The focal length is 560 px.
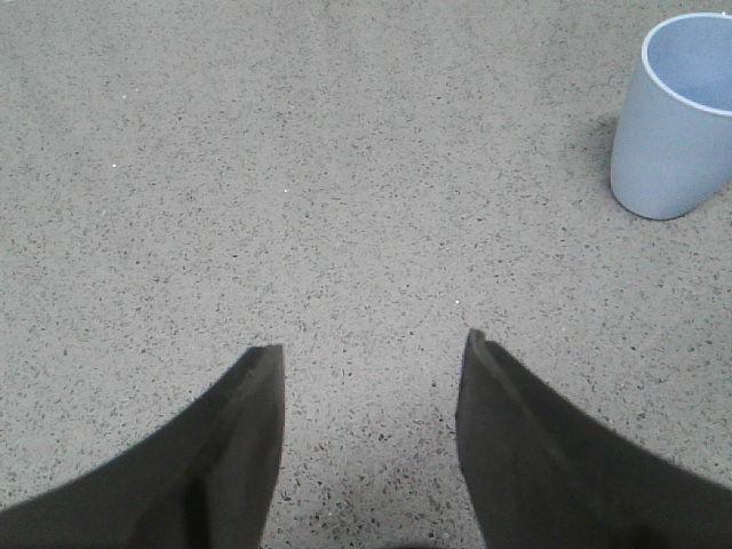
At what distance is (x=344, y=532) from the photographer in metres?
0.281

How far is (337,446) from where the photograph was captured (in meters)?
0.303

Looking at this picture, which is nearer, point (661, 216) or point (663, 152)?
point (663, 152)

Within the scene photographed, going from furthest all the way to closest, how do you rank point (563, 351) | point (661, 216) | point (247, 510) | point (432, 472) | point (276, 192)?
point (276, 192), point (661, 216), point (563, 351), point (432, 472), point (247, 510)

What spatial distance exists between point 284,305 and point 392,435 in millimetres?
104

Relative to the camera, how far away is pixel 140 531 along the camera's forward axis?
0.063 m

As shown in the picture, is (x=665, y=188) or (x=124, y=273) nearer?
(x=665, y=188)

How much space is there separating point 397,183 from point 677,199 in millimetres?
175

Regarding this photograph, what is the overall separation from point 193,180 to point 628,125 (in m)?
0.291

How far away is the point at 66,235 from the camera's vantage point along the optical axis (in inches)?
15.53

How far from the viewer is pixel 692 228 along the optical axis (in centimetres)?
35.7

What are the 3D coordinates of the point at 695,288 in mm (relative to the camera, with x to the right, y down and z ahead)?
(195, 24, 336)

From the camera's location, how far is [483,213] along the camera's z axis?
0.377m

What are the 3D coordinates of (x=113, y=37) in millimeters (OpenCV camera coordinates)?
(-229, -191, 511)

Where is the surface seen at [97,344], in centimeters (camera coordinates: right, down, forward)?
(-16.5, 5.9, 34.7)

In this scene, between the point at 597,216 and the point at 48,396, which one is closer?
the point at 48,396

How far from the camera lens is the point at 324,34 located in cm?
49.1

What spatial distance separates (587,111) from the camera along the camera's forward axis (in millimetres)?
419

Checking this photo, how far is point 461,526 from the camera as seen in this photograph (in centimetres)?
27.8

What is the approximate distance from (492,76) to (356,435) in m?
0.296

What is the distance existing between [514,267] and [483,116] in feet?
0.436

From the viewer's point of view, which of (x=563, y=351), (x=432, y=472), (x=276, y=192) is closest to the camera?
(x=432, y=472)

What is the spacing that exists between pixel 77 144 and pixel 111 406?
0.222 m
